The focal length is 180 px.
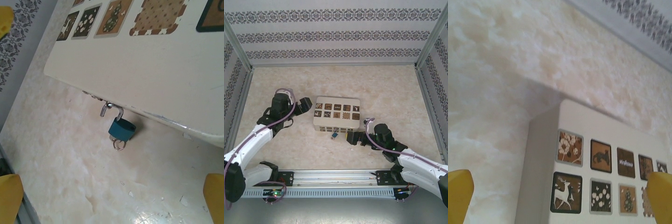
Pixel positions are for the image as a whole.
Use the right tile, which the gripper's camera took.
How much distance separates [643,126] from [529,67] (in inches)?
13.42

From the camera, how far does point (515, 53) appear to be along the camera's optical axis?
0.315 m

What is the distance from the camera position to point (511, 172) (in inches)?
9.80

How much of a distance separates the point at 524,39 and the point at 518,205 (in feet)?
0.905

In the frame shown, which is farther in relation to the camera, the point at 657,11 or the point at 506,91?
the point at 657,11

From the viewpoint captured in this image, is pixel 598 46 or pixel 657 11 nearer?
pixel 598 46

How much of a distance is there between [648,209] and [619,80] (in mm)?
322

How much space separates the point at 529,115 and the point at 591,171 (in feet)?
0.429

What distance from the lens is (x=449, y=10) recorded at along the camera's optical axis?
268mm

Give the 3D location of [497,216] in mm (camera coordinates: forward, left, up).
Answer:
(222, 77, -128)

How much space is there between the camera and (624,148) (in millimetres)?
272

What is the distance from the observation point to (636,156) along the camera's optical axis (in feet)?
0.932

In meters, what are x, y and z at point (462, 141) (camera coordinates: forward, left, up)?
(0.226, 0.122, -0.036)

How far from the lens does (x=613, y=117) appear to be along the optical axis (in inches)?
16.54

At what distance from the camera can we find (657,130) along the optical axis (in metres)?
0.528

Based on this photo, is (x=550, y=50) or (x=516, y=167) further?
(x=550, y=50)

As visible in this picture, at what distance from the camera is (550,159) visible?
20.5 cm

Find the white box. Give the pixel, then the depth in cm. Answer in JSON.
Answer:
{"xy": [591, 116], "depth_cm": 25.2}
